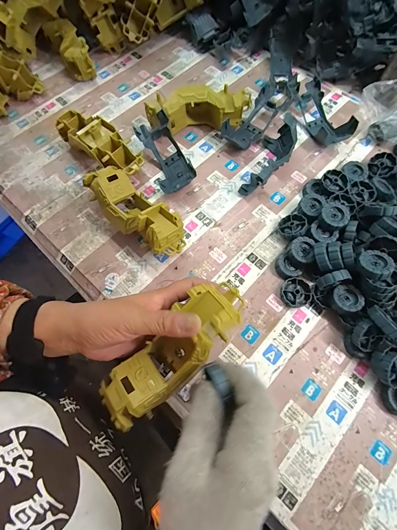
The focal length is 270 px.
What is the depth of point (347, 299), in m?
0.338
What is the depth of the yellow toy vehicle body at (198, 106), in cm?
45.9
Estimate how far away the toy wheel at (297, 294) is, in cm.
36.3
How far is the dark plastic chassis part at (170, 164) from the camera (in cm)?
43.2
